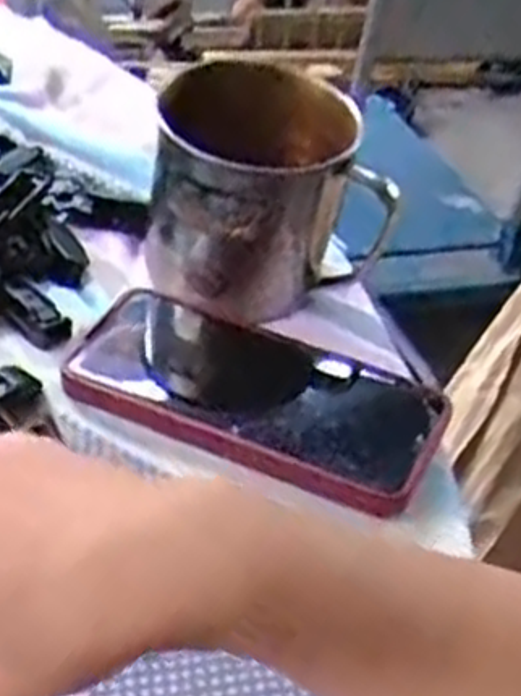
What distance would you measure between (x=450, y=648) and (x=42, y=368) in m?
0.24

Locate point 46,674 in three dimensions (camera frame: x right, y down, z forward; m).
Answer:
(-0.057, 0.086, 0.279)

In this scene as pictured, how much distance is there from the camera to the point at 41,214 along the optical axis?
21.68 inches

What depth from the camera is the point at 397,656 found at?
0.31 meters

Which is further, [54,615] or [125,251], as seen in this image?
[125,251]

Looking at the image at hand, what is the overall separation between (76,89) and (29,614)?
0.50m

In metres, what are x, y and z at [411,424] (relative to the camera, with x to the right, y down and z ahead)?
(0.064, 0.033, 0.467)

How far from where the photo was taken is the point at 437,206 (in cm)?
225.6

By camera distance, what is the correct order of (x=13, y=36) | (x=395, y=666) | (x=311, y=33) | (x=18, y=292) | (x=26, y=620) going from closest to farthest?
(x=26, y=620), (x=395, y=666), (x=18, y=292), (x=13, y=36), (x=311, y=33)

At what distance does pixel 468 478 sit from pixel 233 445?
2.461 ft

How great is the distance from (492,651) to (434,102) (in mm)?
2418

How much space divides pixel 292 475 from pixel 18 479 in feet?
0.57

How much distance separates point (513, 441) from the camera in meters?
1.11

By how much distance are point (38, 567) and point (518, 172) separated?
2444 millimetres

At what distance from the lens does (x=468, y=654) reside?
31.2 centimetres

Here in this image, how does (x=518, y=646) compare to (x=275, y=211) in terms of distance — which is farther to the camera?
(x=275, y=211)

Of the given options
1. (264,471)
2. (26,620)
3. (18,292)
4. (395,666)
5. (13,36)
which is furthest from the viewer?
(13,36)

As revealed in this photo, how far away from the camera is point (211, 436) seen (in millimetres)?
448

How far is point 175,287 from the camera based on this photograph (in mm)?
542

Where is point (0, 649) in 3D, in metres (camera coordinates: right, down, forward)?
(-0.069, 0.080, 0.278)

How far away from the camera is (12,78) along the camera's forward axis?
0.70 meters

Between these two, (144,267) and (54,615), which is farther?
(144,267)

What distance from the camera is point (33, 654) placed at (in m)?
0.28
